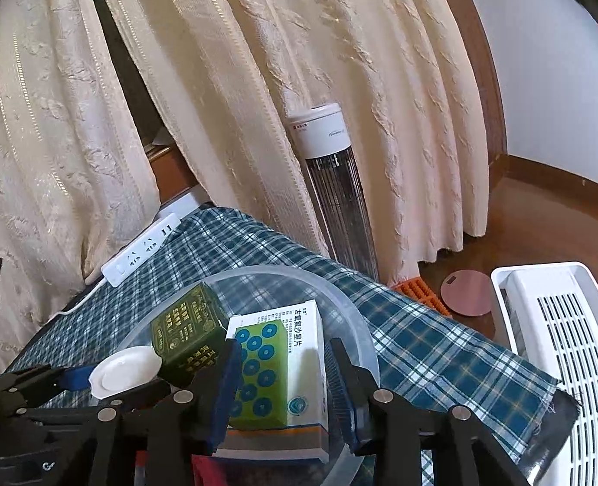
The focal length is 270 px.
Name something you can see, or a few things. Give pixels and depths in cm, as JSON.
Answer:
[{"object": "white medicine box", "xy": [305, 331], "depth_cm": 15.3}, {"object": "green dotted pack", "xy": [262, 370], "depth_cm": 12.2}]

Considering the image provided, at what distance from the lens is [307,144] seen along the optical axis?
1.665 ft

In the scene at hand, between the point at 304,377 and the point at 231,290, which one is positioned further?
the point at 231,290

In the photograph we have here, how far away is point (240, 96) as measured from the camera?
421 mm

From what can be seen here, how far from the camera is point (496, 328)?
0.276 metres

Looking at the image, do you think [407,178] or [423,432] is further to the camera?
[407,178]

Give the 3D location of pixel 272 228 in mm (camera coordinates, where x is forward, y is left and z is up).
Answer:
(595, 58, 33)

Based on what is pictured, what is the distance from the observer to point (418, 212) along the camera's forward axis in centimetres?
96.4

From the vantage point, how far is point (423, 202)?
3.123ft

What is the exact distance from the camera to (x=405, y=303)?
7.11 inches

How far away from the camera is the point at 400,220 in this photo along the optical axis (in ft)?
2.646

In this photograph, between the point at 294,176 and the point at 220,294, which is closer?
the point at 220,294

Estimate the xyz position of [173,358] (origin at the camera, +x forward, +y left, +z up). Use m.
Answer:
(0.162, 0.089, -0.080)

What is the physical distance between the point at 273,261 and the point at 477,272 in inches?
44.52

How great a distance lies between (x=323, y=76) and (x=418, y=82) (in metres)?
0.364

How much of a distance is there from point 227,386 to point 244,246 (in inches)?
10.13

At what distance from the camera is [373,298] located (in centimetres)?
19.1

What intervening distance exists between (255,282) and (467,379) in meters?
0.183
